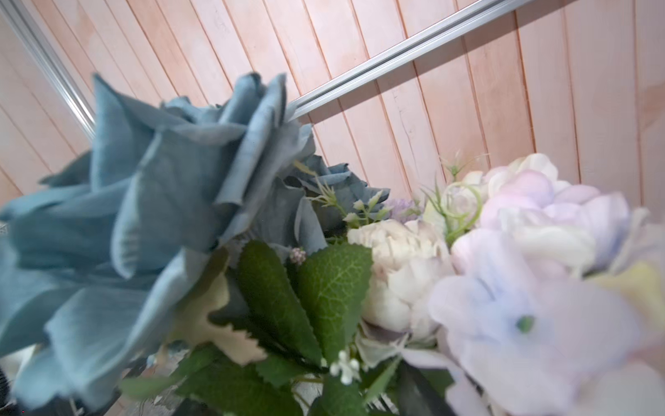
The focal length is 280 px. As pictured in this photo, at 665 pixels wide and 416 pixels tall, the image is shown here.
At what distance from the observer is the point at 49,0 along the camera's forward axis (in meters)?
0.60

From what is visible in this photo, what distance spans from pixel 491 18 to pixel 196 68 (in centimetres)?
54.4

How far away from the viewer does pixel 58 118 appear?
2.132ft

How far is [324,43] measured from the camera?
0.51 meters

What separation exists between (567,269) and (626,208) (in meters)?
0.02

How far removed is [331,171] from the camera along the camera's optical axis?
0.15 metres

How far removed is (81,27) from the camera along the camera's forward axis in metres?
0.61

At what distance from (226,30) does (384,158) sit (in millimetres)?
393

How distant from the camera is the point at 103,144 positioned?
57mm

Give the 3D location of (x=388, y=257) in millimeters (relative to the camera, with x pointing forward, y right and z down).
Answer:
(107, 21, 18)

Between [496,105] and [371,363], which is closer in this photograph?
[371,363]

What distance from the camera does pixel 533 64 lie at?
1.476ft

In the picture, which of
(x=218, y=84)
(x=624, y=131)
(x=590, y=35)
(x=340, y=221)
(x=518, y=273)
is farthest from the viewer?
(x=218, y=84)

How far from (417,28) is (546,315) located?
0.49 m

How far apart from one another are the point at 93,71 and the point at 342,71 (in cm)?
63.0

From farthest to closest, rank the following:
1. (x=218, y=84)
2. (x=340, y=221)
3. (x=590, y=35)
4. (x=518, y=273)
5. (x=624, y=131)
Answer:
(x=218, y=84), (x=624, y=131), (x=590, y=35), (x=340, y=221), (x=518, y=273)

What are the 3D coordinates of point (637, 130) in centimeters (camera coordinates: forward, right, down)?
(45.0, 43.9, -10.4)

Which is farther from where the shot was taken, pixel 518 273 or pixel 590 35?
pixel 590 35

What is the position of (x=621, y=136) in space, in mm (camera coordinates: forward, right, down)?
(458, 426, -98)

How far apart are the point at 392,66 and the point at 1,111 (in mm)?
832

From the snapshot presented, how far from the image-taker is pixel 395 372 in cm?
9.0

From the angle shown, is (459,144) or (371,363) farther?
(459,144)

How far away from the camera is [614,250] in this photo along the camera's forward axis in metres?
0.08
